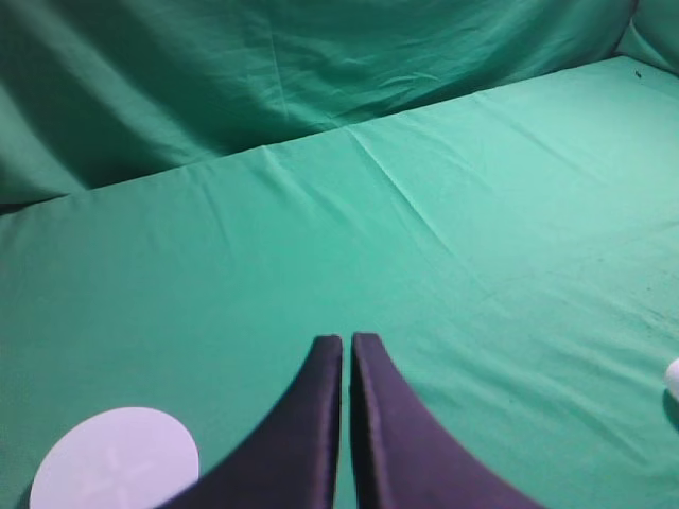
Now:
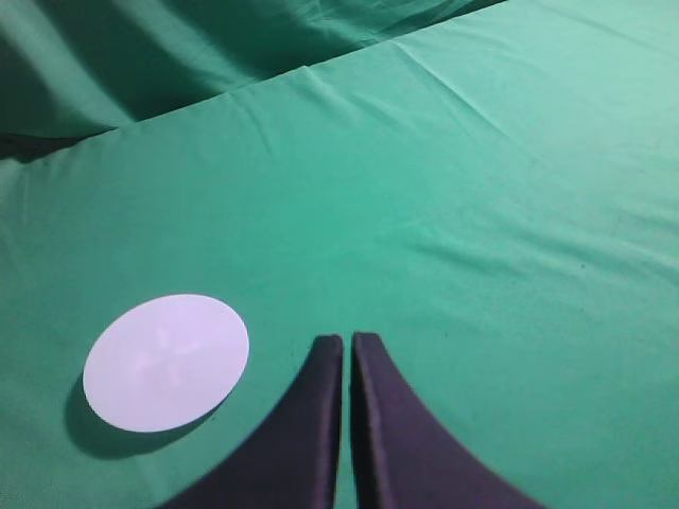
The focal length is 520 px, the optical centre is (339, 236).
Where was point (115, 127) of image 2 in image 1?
[65, 194]
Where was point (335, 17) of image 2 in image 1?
[296, 101]
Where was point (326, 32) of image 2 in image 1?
[286, 114]
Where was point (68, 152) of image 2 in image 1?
[12, 218]
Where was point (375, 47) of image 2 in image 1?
[332, 133]
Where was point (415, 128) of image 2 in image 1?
[367, 232]
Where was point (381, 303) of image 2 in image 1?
hidden
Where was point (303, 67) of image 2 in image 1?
[262, 146]
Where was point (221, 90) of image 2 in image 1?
[179, 163]
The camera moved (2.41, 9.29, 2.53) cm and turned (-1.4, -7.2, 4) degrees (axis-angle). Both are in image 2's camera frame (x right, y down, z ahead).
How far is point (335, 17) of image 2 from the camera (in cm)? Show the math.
In image 1: (296, 101)
Lens distortion: small
Without the rotation = (296, 101) rotated by (1.4, 7.2, -4) degrees = (352, 89)
Shift in y = 89 − 17 = 72 px
Pixels from centre = 89 − 236 = -147 px
Depth = (focal length × move down − pixels from centre × move ahead) ÷ shift = (520 × 9.29 − (-147) × 2.53) ÷ 72 = (4830.8 − (-371.91)) ÷ 72 = 5202.71 ÷ 72 = 72.3 cm
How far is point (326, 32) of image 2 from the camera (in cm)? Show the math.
In image 1: (286, 114)
Lens distortion: small
Without the rotation = (286, 114) rotated by (1.4, 7.2, -4) degrees = (343, 103)
Shift in y = 103 − 32 = 71 px
Pixels from centre = 103 − 236 = -133 px
Depth = (focal length × move down − pixels from centre × move ahead) ÷ shift = (520 × 9.29 − (-133) × 2.53) ÷ 71 = (4830.8 − (-336.49)) ÷ 71 = 5167.29 ÷ 71 = 72.8 cm
